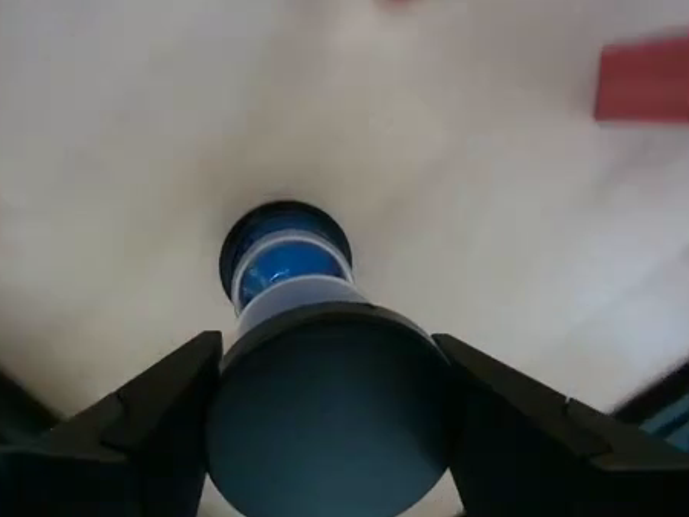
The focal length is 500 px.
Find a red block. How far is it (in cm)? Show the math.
Location: (680, 78)
Opposite edges: (677, 35), (677, 121)
Apparent span = 121 − 35 = 86 px
Physical span ≈ 2.4 cm
Distance from the camera = focal length × physical span ÷ apparent span = 500 × 2.4 ÷ 86 = 14.0 cm
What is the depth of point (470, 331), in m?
0.205
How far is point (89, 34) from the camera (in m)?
0.170
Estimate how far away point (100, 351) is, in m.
0.206
